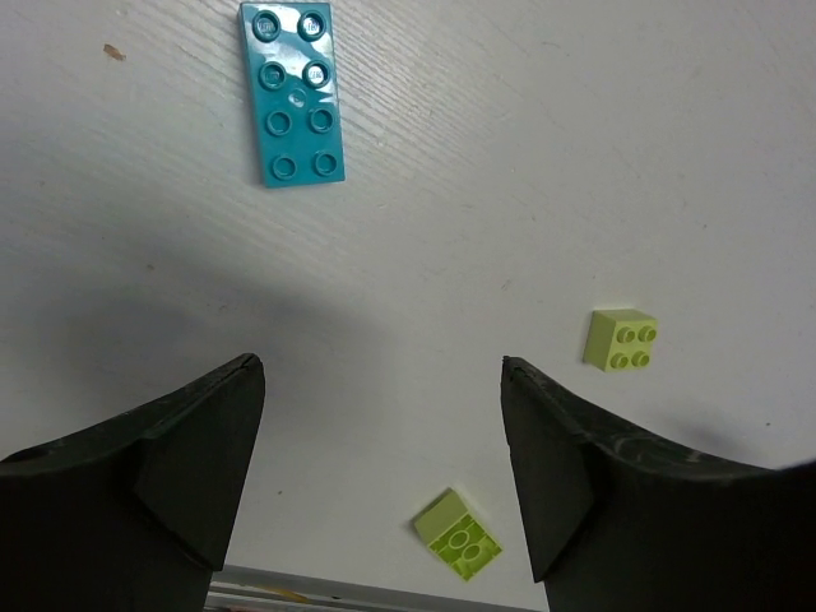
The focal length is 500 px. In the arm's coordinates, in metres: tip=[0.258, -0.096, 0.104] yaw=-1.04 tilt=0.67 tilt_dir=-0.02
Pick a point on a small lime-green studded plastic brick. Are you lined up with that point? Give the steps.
Small lime-green studded plastic brick: at (621, 337)
Going straight down, the gripper lands at: (311, 287)
Error right in the picture ≈ 0.167 m
Error up in the picture ≈ -0.039 m
Picture right, in the arm's axes = (cos(yaw), sin(yaw)) = (cos(-1.04), sin(-1.04)) = (0.506, -0.862)
Picture up, in the arm's axes = (-sin(yaw), cos(yaw)) = (0.862, 0.506)
Move = error right × picture right + error up × picture up = 0.167 × (0.506, -0.862) + (-0.039) × (0.862, 0.506) = (0.051, -0.164) m
Target = tip + move = (0.258, -0.096) + (0.051, -0.164) = (0.309, -0.260) m
Distance to move = √(0.051² + (-0.164)²) = 0.172 m
Lined up (within 0.02 m)? 0.172 ≥ 0.02, so no
